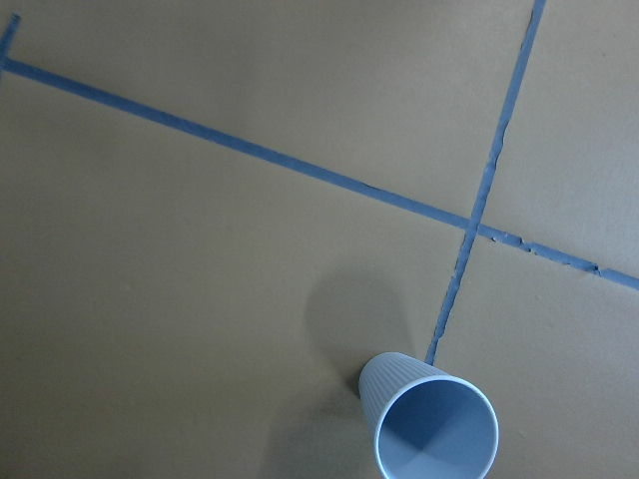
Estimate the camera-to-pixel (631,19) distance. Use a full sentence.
Pixel (631,19) lies at roughly 42.2 cm from the camera.
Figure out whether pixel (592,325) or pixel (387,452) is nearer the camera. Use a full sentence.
When pixel (387,452) and pixel (592,325) are compared by distance to the camera, the closer is pixel (387,452).
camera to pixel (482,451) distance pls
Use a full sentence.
The depth of pixel (482,451) is 30.7 cm.
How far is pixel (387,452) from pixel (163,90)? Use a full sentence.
A string stretched from pixel (387,452) to pixel (163,90) would measure 32.6 cm.
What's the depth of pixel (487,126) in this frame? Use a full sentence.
Pixel (487,126) appears at a camera distance of 40.6 cm.
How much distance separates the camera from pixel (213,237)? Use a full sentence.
From the lens, pixel (213,237) is about 37.6 cm away.
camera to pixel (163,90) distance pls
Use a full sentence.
The z-distance from the camera to pixel (163,90) is 36.7 cm.
